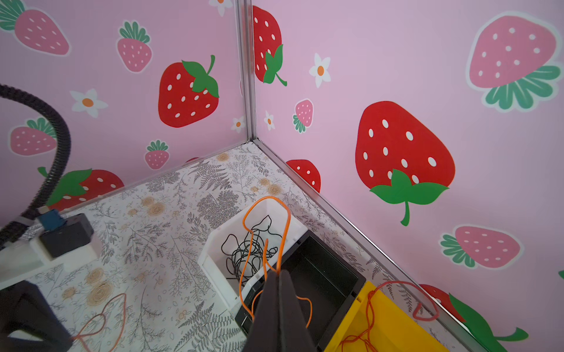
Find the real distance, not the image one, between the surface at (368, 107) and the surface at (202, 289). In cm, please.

44.6 centimetres

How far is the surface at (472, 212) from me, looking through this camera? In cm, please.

29.3 centimetres

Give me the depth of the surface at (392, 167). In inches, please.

14.6 inches

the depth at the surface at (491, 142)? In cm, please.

25.1 centimetres

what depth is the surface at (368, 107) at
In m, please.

0.368 metres

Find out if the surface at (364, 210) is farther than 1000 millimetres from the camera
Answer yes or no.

no

